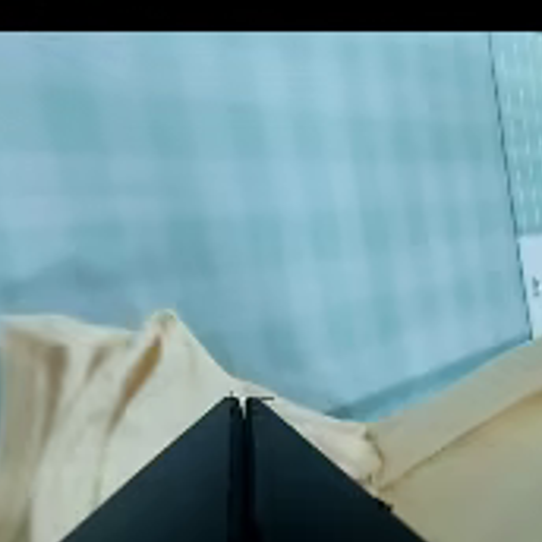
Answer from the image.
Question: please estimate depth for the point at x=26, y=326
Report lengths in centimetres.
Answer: Its depth is about 40.8 centimetres.

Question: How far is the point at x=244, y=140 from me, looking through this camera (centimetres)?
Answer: About 56.3 centimetres.

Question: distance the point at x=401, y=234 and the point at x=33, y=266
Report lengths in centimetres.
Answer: I'd say 39.7 centimetres.

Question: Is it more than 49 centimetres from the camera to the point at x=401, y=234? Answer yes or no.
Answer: Yes.

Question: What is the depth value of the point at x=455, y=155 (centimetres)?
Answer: Estimated at 82.2 centimetres.

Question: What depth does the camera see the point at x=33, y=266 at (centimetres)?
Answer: The depth is 41.7 centimetres.

